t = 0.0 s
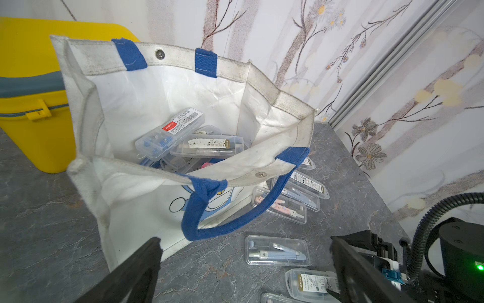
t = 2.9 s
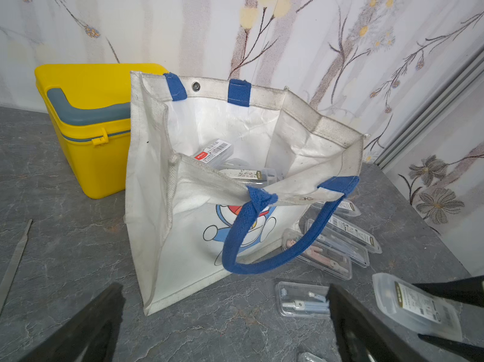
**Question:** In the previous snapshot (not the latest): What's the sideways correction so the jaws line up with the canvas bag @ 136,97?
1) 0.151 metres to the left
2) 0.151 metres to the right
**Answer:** 1

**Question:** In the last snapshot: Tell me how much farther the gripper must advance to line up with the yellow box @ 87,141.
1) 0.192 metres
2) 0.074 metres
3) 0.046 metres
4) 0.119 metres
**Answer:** 1

